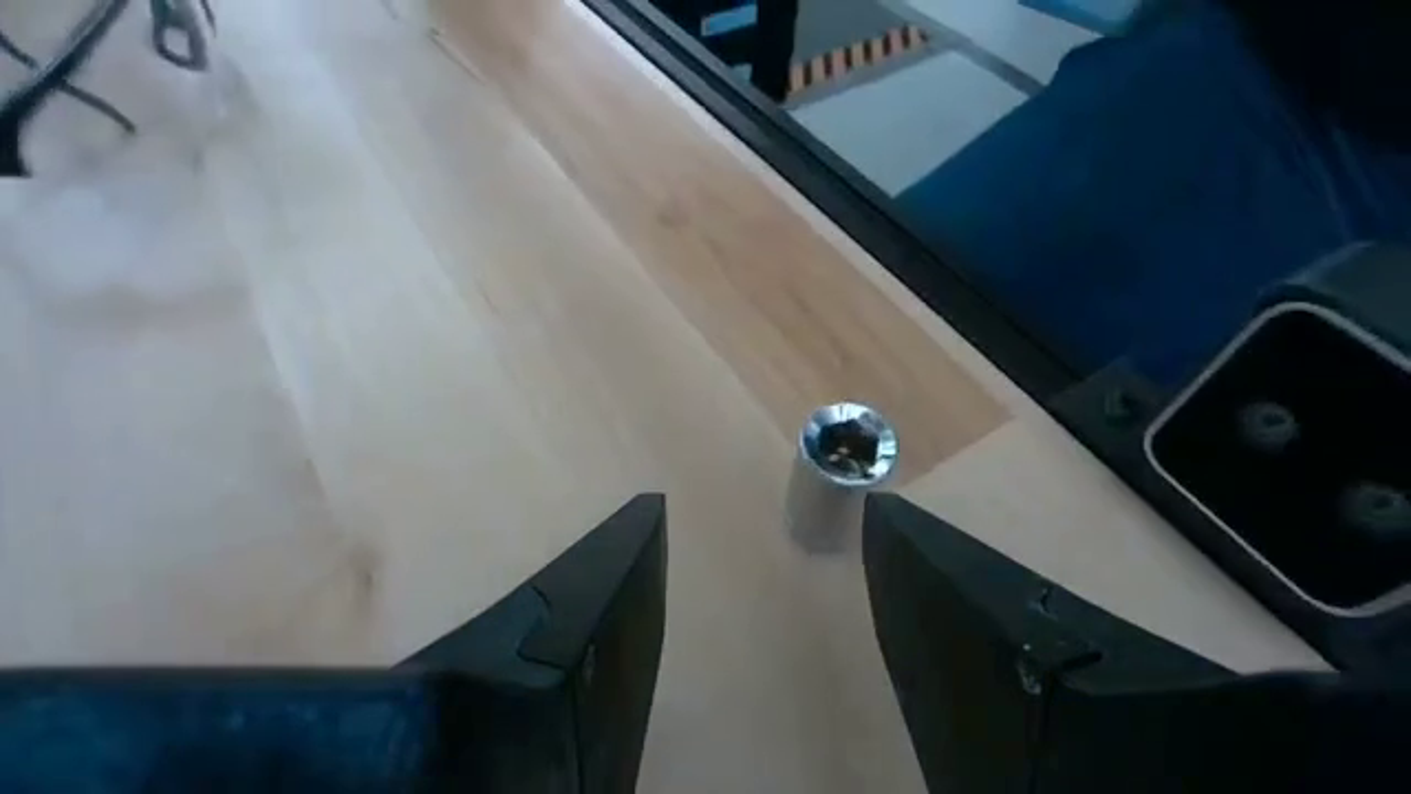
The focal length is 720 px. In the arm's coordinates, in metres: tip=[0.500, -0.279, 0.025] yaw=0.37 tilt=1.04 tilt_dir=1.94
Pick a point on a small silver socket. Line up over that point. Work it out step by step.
Small silver socket: at (845, 451)
Spot straight below the gripper: (767, 602)
Gap right in the image: about 0.012 m
Gap up in the image: about 0.016 m
Image right, in the arm's axes = (cos(yaw), sin(yaw)) = (cos(0.37), sin(0.37)) = (0.932, 0.362)
Image up, in the arm's axes = (-sin(yaw), cos(yaw)) = (-0.362, 0.932)
Move = gap right * image right + gap up * image up = 0.012 * (0.932, 0.362) + 0.016 * (-0.362, 0.932) = (0.005, 0.019) m
Target = tip + move = (0.500, -0.279) + (0.005, 0.019) = (0.505, -0.260) m
Length of the move = sqrt(0.005^2 + 0.019^2) = 0.01965 m
Lined up before the move (within 0.02 m)? 0.01965 < 0.02, so yes
